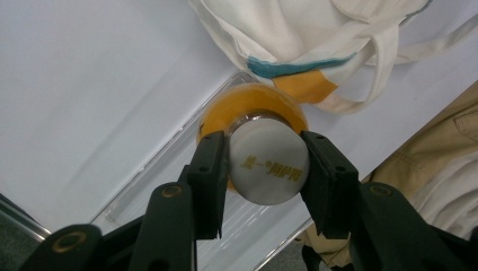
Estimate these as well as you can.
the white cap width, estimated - 2.9 centimeters
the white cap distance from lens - 8.8 centimeters
